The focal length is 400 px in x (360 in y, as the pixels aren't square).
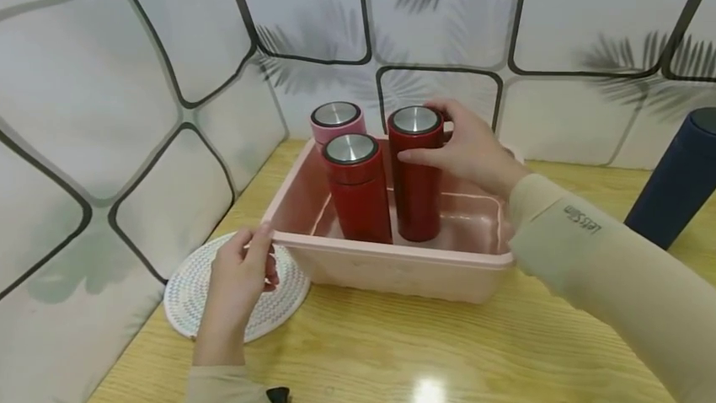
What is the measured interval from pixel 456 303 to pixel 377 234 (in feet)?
0.454

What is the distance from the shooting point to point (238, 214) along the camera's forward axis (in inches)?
26.35

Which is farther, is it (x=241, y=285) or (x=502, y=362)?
(x=502, y=362)

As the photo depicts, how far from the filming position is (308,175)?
21.63 inches

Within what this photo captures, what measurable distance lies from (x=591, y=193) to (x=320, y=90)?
1.574 ft

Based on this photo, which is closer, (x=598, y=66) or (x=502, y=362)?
(x=502, y=362)

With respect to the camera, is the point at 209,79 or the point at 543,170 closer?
the point at 209,79

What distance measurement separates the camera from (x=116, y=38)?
0.425 m

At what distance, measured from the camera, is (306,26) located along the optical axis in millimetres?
598

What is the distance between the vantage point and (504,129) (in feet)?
2.094

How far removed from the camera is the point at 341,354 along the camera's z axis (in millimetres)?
484

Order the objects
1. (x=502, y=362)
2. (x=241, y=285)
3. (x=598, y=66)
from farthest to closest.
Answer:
(x=598, y=66), (x=502, y=362), (x=241, y=285)

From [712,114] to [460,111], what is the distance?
25.8 centimetres

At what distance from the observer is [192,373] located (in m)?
0.370

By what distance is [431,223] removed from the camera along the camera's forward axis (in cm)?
56.4

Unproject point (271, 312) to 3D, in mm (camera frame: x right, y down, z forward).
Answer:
(-109, 156, 525)

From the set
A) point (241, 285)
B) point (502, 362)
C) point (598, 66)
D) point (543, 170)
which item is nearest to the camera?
point (241, 285)

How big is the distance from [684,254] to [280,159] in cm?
65.7

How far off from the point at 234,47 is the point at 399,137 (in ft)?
1.057

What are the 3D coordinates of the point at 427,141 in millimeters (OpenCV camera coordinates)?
(77, -74, 443)

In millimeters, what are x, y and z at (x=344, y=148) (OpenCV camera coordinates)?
(-14, -61, 422)

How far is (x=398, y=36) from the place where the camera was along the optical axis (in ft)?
1.853

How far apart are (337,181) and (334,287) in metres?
0.186
